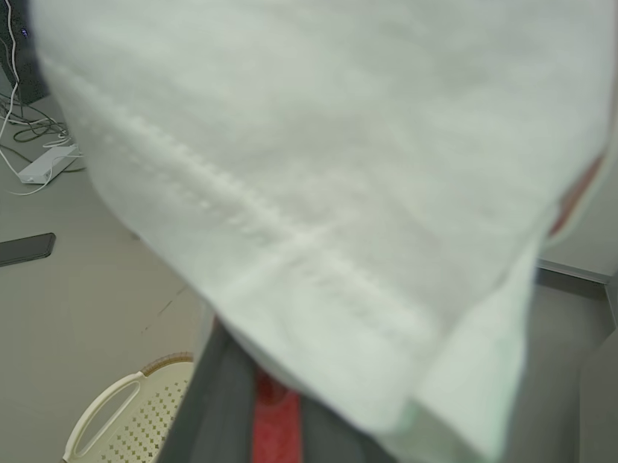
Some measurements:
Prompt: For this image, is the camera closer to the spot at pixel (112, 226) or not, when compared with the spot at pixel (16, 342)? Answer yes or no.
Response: No

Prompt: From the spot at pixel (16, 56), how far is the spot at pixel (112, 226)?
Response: 118.4 centimetres

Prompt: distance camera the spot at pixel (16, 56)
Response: 141.6 centimetres

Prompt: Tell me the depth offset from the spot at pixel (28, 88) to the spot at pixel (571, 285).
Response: -76.6 centimetres

